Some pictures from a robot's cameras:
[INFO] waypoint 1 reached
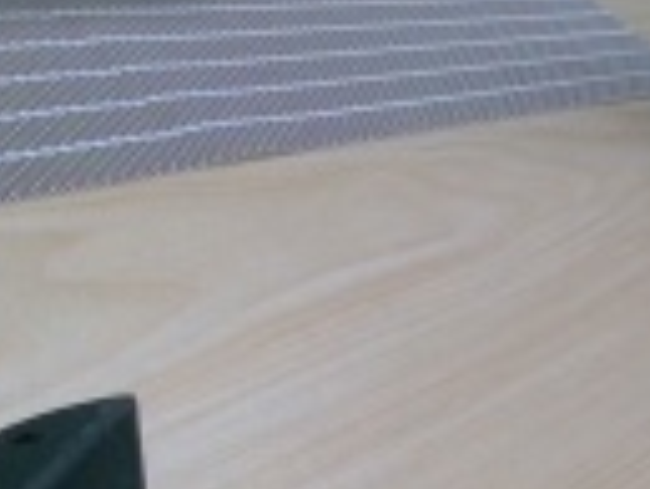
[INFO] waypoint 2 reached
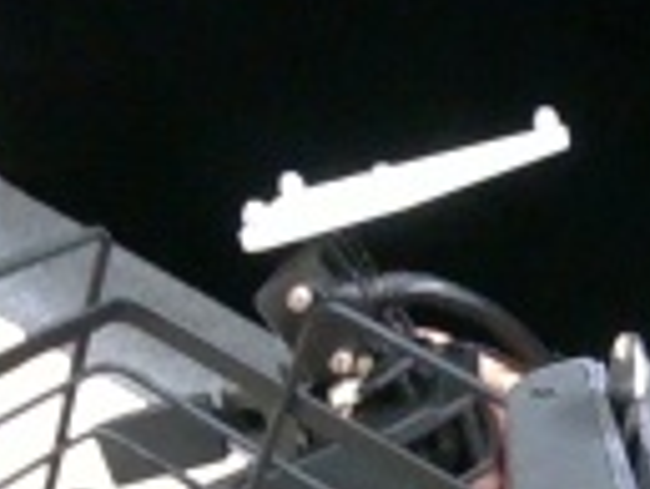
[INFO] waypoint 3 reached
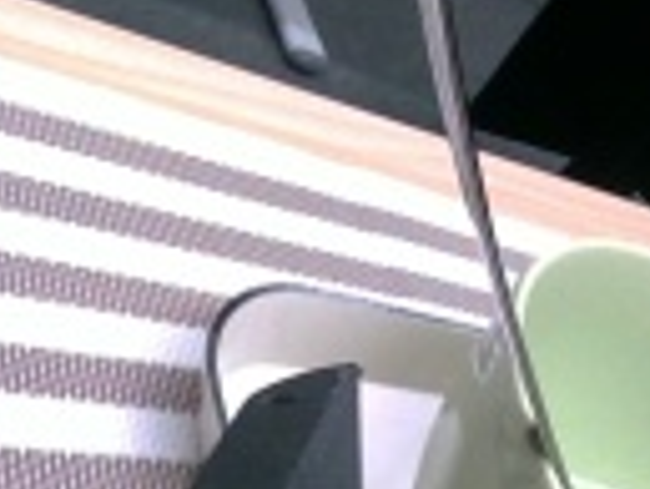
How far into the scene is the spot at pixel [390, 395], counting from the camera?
roughly 24.7 cm
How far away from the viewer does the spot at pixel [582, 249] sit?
roughly 19.9 cm
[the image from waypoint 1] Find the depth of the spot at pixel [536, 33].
roughly 38.1 cm
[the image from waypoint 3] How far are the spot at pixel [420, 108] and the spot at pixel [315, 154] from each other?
roughly 171.3 cm
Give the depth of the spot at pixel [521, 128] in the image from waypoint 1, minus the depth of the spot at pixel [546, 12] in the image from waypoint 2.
-84.9 cm
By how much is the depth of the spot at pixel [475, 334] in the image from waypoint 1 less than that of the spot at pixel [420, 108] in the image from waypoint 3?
176.8 cm
